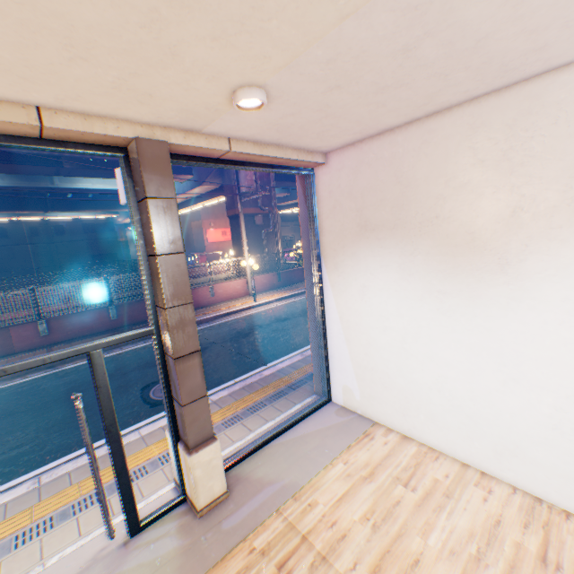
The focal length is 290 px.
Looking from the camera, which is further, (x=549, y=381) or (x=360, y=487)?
(x=360, y=487)

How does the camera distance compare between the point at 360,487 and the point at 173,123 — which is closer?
the point at 173,123

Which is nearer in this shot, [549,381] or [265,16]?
[265,16]

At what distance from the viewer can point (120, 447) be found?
3.12m

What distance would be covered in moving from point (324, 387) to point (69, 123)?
522 cm

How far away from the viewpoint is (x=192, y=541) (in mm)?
3152

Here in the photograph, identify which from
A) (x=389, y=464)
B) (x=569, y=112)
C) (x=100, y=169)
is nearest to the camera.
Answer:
(x=569, y=112)

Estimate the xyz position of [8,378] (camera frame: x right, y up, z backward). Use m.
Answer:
(-8.29, -2.71, -8.54)

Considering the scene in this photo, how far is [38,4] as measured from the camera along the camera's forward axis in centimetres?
139

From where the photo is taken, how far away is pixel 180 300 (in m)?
3.13

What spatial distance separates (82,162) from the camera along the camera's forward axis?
15594 millimetres

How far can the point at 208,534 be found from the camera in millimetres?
3213

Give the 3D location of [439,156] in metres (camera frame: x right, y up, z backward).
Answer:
(1.78, 1.53, -3.37)

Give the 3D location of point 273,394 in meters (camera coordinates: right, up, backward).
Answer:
(-0.29, -2.22, -5.95)

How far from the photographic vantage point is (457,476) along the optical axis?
3631 millimetres

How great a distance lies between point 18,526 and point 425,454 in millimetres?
5300

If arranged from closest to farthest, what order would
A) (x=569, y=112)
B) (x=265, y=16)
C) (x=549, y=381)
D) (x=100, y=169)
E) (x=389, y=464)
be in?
(x=265, y=16)
(x=569, y=112)
(x=549, y=381)
(x=389, y=464)
(x=100, y=169)

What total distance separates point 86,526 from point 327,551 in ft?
9.41

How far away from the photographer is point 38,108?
2.31 meters

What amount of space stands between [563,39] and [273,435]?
5.37 meters

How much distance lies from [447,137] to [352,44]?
1933 millimetres

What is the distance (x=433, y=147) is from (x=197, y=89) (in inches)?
106

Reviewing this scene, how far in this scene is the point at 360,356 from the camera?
480 cm
